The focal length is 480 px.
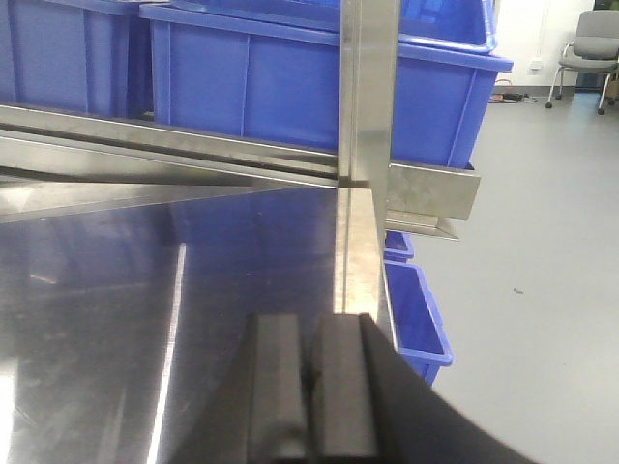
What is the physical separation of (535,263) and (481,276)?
1.011 ft

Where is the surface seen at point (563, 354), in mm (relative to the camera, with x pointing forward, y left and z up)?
(1631, -866, -471)

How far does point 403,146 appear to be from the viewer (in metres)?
0.650

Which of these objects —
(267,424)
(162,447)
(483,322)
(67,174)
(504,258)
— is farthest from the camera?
(504,258)

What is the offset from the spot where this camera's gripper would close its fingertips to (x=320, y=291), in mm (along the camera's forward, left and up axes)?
(252, -9, -29)

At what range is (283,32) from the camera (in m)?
0.593

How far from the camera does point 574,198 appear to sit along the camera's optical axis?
289.9 cm

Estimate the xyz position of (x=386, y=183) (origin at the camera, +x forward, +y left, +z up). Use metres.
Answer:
(0.600, -0.098, 0.042)

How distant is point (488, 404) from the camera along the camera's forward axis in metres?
1.427

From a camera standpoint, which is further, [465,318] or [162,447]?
[465,318]

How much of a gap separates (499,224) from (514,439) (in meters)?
1.470

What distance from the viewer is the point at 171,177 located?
616 millimetres

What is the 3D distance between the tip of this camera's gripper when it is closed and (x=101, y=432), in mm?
185

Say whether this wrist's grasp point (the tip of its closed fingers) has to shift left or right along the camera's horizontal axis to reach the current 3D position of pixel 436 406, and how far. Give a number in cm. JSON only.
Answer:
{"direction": "right", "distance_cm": 2.2}

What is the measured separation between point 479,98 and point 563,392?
1.230m

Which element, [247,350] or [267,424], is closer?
[267,424]

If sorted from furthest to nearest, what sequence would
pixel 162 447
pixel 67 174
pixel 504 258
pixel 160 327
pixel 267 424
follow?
pixel 504 258
pixel 67 174
pixel 160 327
pixel 162 447
pixel 267 424

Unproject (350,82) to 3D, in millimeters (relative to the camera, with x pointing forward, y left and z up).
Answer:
(557, -49, 156)

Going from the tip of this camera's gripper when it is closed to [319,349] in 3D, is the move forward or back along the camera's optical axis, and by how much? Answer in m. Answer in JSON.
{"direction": "back", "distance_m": 0.022}

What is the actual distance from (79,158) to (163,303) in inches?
13.47

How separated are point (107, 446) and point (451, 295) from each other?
185.9 centimetres

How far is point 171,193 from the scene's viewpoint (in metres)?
0.562

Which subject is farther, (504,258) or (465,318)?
(504,258)

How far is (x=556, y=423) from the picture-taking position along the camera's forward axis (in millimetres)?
1360

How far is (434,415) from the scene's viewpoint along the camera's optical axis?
0.080 metres

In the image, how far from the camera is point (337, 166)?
2.058ft

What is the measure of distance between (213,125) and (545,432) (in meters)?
1.269
